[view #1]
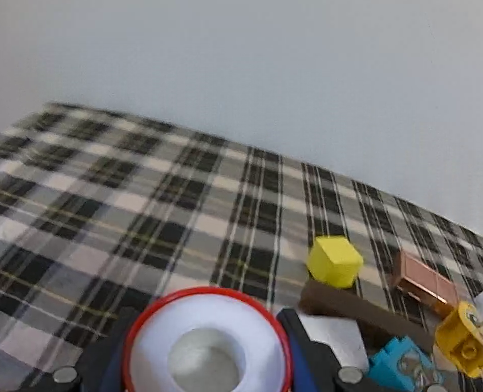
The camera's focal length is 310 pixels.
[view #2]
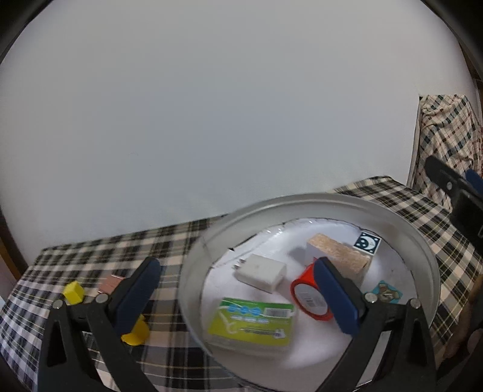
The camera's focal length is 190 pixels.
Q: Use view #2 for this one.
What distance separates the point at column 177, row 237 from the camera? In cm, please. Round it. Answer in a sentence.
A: The point at column 177, row 237 has a depth from the camera of 35 centimetres.
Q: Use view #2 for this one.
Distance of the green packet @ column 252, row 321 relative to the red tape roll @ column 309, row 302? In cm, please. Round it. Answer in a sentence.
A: As the crow flies, the red tape roll @ column 309, row 302 to the green packet @ column 252, row 321 is 6 centimetres.
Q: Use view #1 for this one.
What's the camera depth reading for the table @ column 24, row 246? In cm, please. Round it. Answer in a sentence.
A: The distance from the camera to the table @ column 24, row 246 comes out to 17 centimetres.
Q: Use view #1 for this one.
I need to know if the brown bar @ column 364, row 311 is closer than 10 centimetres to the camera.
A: no
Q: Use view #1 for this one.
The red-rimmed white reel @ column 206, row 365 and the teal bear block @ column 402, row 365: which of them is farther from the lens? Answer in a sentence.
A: For the red-rimmed white reel @ column 206, row 365 versus the teal bear block @ column 402, row 365, the deeper object is the teal bear block.
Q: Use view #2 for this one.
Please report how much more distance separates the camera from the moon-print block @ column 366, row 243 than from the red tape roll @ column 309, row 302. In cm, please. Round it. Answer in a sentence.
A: The extra depth of the moon-print block @ column 366, row 243 over the red tape roll @ column 309, row 302 is 3 centimetres.
